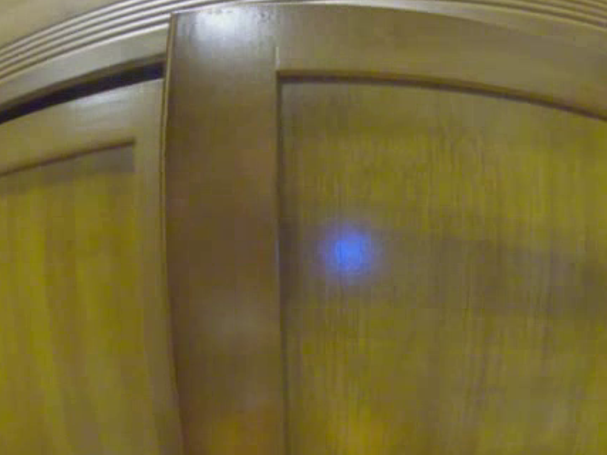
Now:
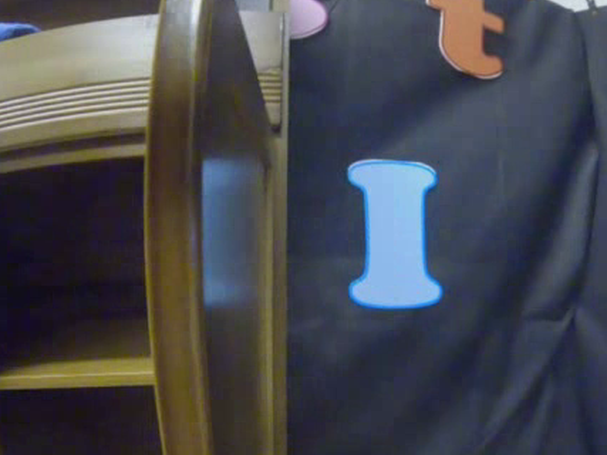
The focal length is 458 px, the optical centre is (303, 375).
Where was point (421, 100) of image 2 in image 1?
out of view
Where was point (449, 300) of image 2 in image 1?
out of view
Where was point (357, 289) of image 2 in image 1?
out of view
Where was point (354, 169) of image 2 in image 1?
out of view
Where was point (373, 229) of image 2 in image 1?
out of view
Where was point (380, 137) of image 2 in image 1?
out of view
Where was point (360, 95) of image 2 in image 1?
out of view
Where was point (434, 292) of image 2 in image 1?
out of view
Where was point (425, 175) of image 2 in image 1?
out of view
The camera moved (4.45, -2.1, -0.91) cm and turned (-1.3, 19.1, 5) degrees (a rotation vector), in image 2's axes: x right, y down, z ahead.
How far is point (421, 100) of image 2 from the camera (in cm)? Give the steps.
Match in image 1: out of view, so can't triangulate
Depth by eye ≈ 51.0 cm
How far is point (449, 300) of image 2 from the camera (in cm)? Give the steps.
Match in image 1: out of view, so can't triangulate
Depth by eye ≈ 51.6 cm
